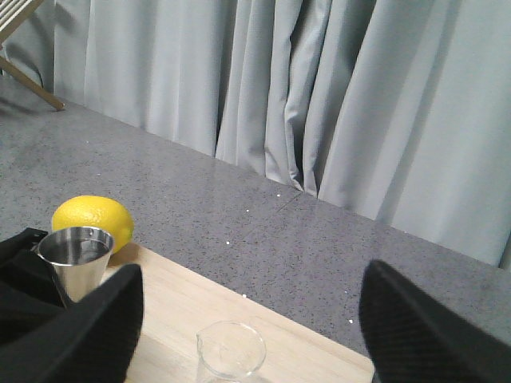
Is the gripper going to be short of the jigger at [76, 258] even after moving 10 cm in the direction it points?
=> yes
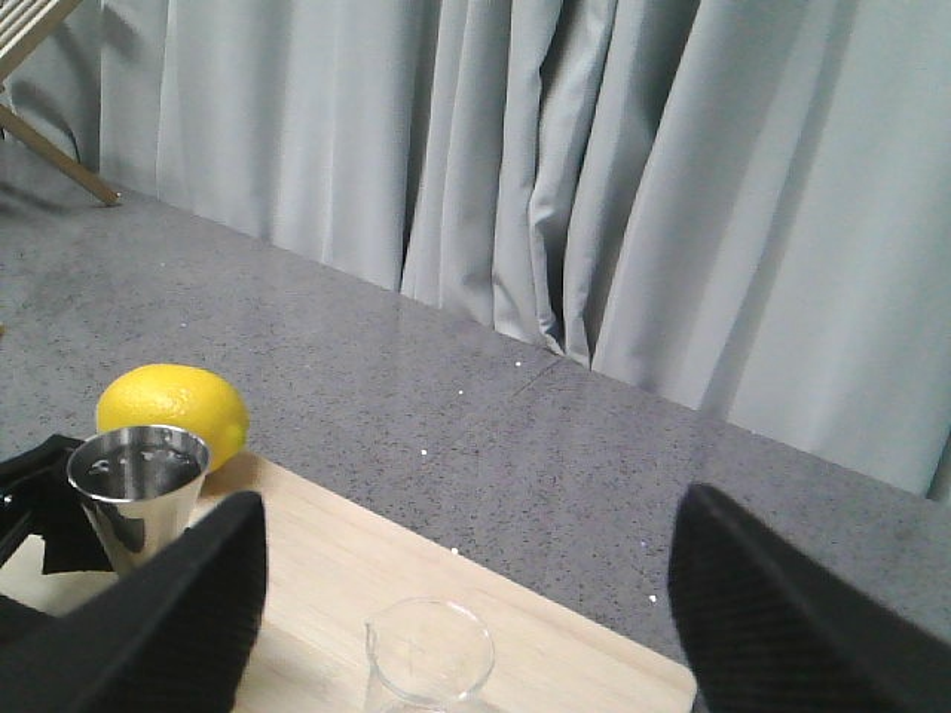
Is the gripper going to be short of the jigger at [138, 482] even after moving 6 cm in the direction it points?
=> yes
